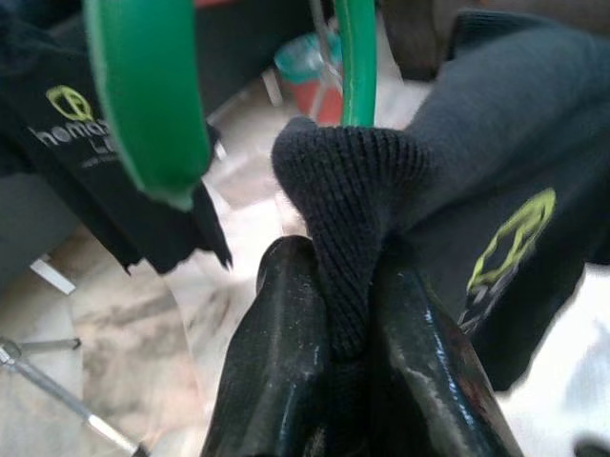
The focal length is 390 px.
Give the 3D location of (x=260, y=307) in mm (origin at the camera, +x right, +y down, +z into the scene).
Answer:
(-8, 13, 64)

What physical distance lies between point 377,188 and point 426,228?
0.034m

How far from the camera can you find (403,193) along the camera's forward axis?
71 mm

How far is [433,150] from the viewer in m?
0.076

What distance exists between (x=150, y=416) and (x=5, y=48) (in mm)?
810

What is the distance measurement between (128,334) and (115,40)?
1183 mm

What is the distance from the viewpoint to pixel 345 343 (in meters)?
0.065

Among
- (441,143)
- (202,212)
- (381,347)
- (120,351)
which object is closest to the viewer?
(381,347)

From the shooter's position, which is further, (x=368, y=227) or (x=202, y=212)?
(x=202, y=212)

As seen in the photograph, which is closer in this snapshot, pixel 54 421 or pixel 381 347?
pixel 381 347

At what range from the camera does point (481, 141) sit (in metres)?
0.088

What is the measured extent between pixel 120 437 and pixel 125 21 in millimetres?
973

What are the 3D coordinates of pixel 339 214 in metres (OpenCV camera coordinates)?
(0.005, -0.002, 0.063)

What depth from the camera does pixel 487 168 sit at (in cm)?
9.3

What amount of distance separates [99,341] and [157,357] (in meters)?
0.221

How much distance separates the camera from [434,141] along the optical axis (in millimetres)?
80

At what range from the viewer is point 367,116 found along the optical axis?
94mm

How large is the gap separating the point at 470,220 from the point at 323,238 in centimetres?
6.5

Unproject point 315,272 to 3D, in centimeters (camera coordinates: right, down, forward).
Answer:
(0.1, 0.8, 6.8)

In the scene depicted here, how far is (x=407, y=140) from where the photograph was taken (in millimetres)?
66

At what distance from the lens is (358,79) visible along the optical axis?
0.308 feet

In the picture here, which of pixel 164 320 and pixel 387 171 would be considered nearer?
pixel 387 171

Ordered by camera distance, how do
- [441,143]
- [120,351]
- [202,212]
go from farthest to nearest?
1. [120,351]
2. [202,212]
3. [441,143]
